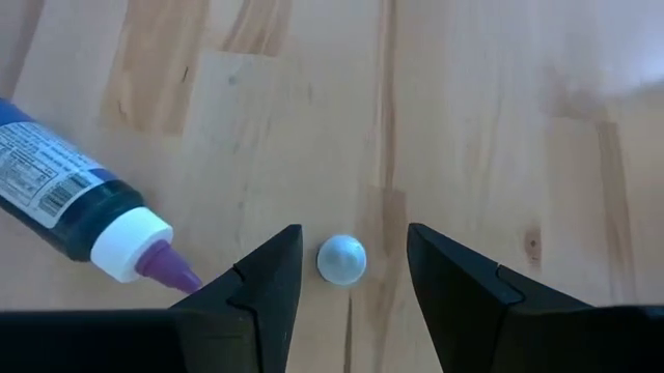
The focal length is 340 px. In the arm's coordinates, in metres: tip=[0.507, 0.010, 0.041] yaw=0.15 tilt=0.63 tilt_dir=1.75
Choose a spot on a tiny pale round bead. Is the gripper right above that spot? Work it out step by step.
Tiny pale round bead: at (340, 258)
Where the gripper would land: (356, 251)
Error right in the picture ≈ -0.006 m
Error up in the picture ≈ -0.002 m
Picture right, in the arm's axes = (cos(yaw), sin(yaw)) = (cos(0.15), sin(0.15)) = (0.989, 0.149)
Picture up, in the arm's axes = (-sin(yaw), cos(yaw)) = (-0.149, 0.989)
Move = error right × picture right + error up × picture up = -0.006 × (0.989, 0.149) + (-0.002) × (-0.149, 0.989) = (-0.006, -0.003) m
Target = tip + move = (0.507, 0.010) + (-0.006, -0.003) = (0.501, 0.007) m
Length of the move = √((-0.006)² + (-0.003)²) = 0.007 m
Lined up (within 0.02 m)? 0.007 < 0.02, so yes
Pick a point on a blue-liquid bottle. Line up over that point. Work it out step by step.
Blue-liquid bottle: at (72, 207)
Where the gripper would land: (356, 251)
Error right in the picture ≈ -0.105 m
Error up in the picture ≈ 0.013 m
Picture right, in the arm's axes = (cos(yaw), sin(yaw)) = (cos(0.15), sin(0.15)) = (0.989, 0.149)
Picture up, in the arm's axes = (-sin(yaw), cos(yaw)) = (-0.149, 0.989)
Move = error right × picture right + error up × picture up = -0.105 × (0.989, 0.149) + 0.013 × (-0.149, 0.989) = (-0.106, -0.003) m
Target = tip + move = (0.507, 0.010) + (-0.106, -0.003) = (0.401, 0.007) m
Length of the move = √((-0.106)² + (-0.003)²) = 0.106 m
Already lined up (within 0.02 m)? 0.106 ≥ 0.02, so no
